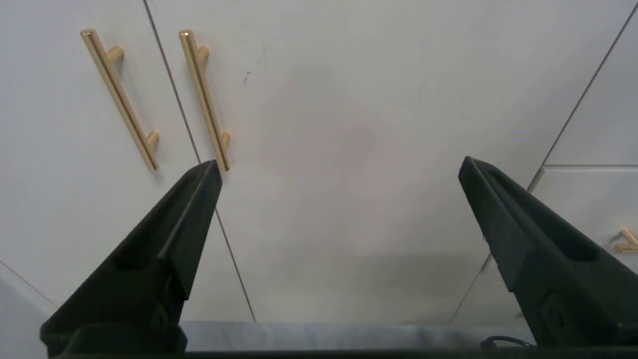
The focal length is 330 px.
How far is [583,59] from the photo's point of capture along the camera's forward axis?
9.71 inches

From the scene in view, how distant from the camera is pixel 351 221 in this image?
39.1 centimetres

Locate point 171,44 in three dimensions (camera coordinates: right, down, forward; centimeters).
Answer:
(-11.0, -10.5, 24.4)

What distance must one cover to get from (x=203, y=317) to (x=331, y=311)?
0.807ft

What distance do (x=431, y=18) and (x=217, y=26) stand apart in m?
0.155

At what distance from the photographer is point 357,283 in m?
0.498

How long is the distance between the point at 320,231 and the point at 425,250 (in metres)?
0.148

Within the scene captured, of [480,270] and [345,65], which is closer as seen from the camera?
[345,65]

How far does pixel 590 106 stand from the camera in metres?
0.276

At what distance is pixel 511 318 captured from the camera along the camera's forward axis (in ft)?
1.891

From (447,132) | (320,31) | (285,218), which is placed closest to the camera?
(320,31)

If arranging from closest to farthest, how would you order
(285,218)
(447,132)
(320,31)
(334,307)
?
1. (320,31)
2. (447,132)
3. (285,218)
4. (334,307)

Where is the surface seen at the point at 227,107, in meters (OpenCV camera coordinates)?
(-0.077, -0.066, 0.282)

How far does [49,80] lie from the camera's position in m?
0.267

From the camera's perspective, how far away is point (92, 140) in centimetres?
31.0

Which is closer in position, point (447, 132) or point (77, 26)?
point (77, 26)

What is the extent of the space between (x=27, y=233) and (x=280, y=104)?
15.83 inches

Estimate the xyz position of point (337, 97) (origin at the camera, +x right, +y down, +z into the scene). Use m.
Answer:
(0.018, -0.072, 0.274)

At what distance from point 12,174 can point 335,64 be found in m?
0.367

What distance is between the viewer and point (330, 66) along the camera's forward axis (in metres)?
0.254

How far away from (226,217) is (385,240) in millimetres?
203

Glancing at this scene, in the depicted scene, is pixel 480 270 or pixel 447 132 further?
pixel 480 270

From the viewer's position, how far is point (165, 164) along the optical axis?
0.331 m
